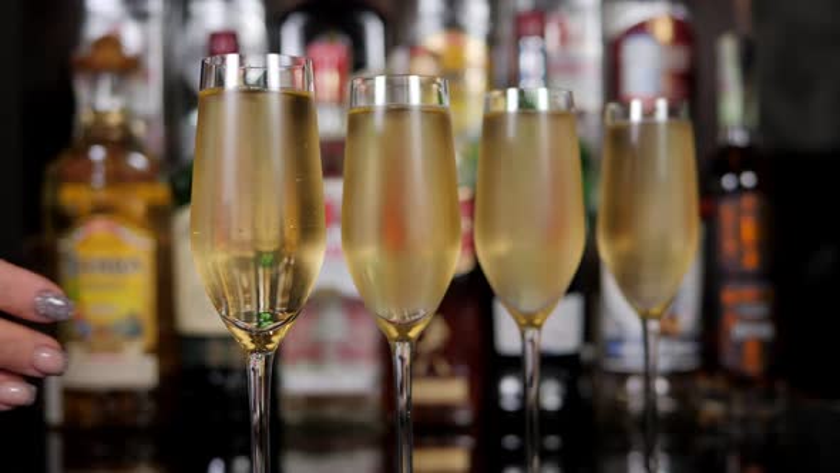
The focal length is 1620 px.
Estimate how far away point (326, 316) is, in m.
1.08
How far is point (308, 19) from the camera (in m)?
1.09
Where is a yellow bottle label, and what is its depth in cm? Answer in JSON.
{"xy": [110, 305], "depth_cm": 107.8}
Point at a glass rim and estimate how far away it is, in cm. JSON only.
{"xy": [259, 60], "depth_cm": 76.4}
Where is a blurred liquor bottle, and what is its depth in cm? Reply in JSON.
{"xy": [110, 257], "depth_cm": 108.0}
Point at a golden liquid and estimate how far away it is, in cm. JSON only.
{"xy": [256, 210], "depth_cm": 75.6}
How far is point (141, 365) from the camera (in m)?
1.08
